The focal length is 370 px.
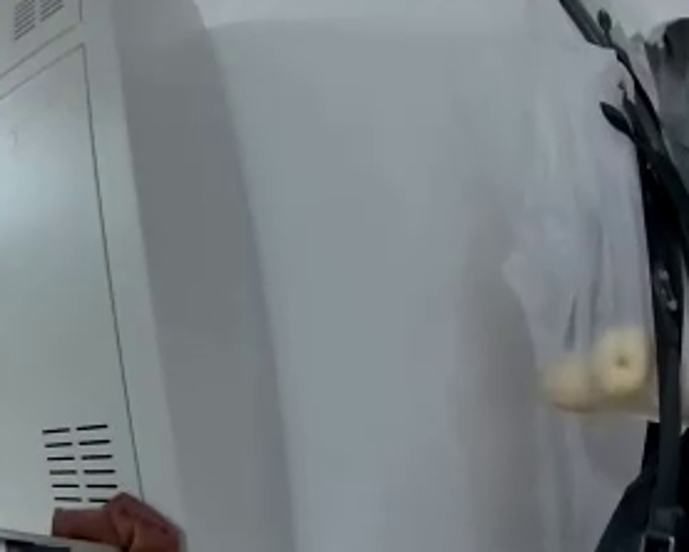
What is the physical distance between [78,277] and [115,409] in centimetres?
10.2

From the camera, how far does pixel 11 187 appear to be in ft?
0.80

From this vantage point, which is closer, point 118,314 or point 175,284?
point 118,314

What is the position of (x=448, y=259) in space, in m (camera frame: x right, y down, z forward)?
(0.172, -0.029, 0.684)

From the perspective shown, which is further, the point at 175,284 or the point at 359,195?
the point at 359,195

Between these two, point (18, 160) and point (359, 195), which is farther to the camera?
point (359, 195)

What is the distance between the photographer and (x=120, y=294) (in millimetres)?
220

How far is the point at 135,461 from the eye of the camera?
0.20 metres

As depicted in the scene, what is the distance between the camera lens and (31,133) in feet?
0.83

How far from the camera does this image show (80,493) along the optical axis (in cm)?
18.8

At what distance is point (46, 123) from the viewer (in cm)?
25.4

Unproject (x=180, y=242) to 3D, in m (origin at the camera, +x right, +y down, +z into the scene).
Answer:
(-0.122, -0.031, 0.280)

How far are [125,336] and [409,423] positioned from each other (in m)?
0.52

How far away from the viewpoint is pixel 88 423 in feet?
0.66

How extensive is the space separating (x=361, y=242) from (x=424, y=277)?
0.12 m

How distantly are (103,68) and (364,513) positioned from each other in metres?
0.66

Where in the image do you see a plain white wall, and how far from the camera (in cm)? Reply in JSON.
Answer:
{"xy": [391, 215], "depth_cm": 69.3}

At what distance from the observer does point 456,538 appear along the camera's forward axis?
0.59m
